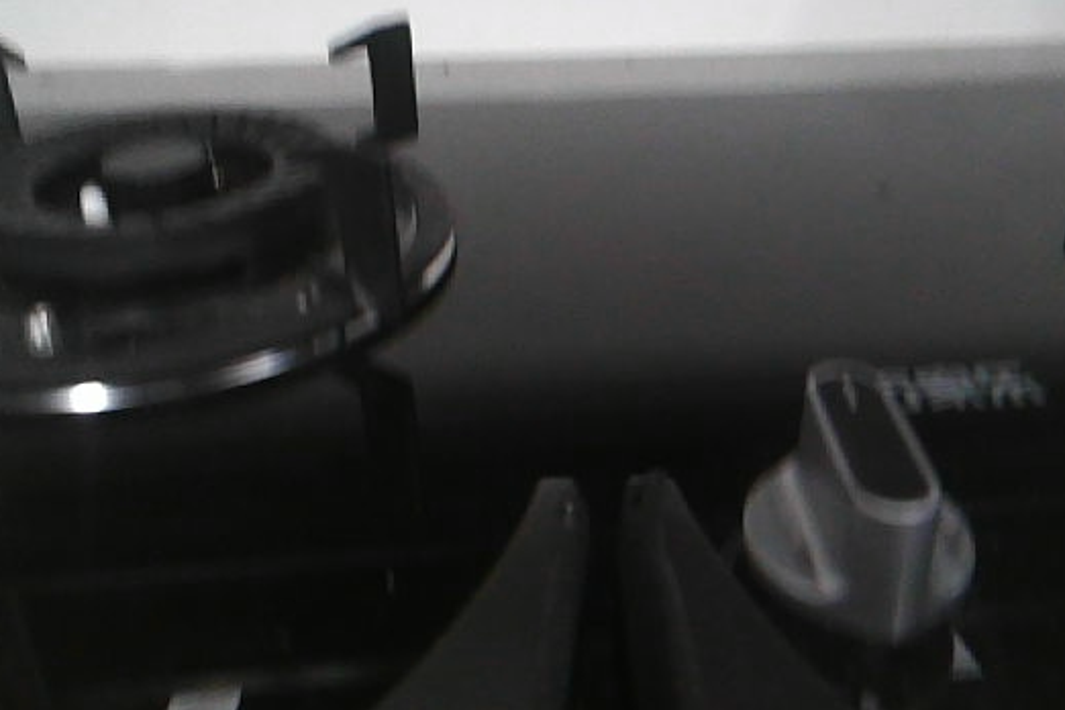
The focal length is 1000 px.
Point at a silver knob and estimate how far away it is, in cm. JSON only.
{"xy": [857, 539], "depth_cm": 16.7}
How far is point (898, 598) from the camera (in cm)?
16.8
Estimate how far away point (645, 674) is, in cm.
8.6
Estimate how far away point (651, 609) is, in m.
0.085
